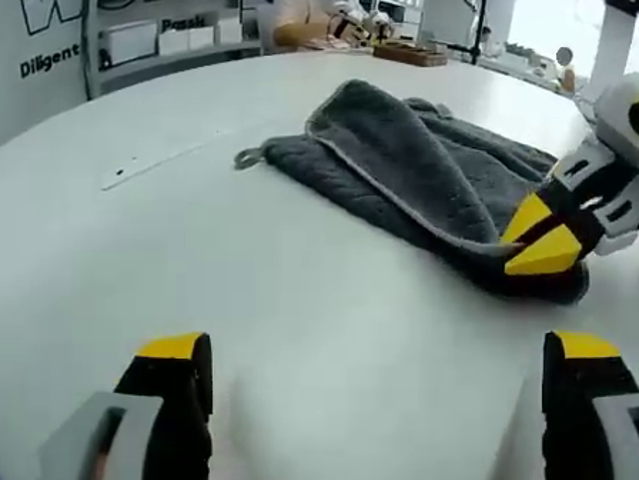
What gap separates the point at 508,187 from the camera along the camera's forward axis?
0.858 ft

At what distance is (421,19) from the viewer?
384.5cm

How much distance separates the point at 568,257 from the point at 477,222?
72 mm

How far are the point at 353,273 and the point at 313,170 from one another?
0.123 meters

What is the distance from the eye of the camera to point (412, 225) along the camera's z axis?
0.227 metres

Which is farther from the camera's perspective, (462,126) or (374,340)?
(462,126)

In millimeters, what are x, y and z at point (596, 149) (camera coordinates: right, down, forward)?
(198, -60, 140)

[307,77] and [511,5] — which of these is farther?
[511,5]

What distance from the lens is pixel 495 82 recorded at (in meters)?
0.972

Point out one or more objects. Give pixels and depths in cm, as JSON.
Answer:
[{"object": "white table", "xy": [127, 247], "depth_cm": 21.1}, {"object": "seated person", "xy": [320, 5], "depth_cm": 113.5}, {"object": "dark grey towel", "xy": [405, 162], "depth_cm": 27.0}, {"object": "small loop tag", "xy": [247, 157], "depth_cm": 32.0}]

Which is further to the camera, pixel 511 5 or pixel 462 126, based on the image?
pixel 511 5

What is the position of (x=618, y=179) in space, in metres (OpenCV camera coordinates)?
(0.207, -0.036, 0.129)

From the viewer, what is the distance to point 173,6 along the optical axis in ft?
5.777

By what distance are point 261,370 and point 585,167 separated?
241 millimetres

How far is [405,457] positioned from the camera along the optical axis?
10.9 centimetres

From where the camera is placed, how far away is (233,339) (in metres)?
0.160

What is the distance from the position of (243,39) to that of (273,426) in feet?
9.154

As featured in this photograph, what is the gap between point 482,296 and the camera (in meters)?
0.179
